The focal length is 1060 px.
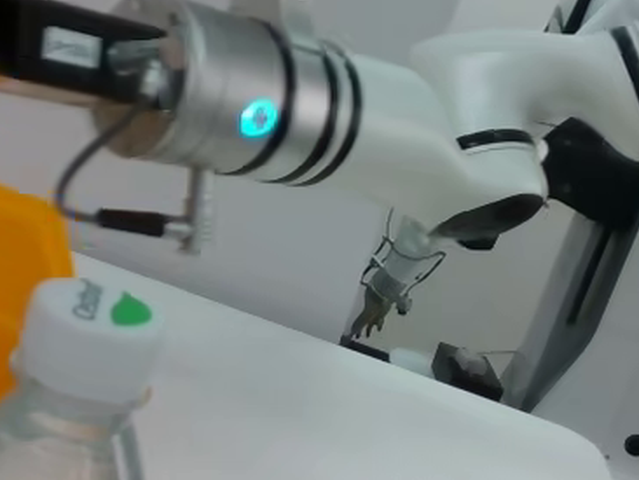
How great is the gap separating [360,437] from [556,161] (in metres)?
1.475

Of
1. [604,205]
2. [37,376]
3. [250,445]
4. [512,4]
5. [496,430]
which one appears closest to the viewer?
[37,376]

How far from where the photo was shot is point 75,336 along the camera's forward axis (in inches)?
8.78

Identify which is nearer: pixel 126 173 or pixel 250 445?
pixel 250 445

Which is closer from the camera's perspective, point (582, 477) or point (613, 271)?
point (582, 477)

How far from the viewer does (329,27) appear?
792 mm

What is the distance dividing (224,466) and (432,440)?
178 millimetres

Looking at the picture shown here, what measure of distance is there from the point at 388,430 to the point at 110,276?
24.4cm

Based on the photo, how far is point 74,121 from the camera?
2.711ft

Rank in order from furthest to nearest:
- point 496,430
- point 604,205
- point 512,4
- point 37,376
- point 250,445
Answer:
point 512,4, point 604,205, point 496,430, point 250,445, point 37,376

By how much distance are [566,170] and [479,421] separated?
136.4 centimetres

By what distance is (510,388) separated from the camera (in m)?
2.258

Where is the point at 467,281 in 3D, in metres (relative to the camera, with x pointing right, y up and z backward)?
(0.360, -0.102, -2.662)

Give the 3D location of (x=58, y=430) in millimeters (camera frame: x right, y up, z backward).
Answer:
(-57, -42, -233)

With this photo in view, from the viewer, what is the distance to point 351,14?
31.07 inches

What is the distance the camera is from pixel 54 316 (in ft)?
0.737

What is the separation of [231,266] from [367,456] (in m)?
0.249

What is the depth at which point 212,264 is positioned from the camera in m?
0.848

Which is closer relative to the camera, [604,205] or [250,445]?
[250,445]

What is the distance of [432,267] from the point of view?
2174 millimetres

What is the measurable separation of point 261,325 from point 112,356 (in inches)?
22.62

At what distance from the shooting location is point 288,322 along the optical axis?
856 millimetres

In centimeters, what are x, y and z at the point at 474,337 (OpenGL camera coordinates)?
(38.0, -24.1, -269.3)
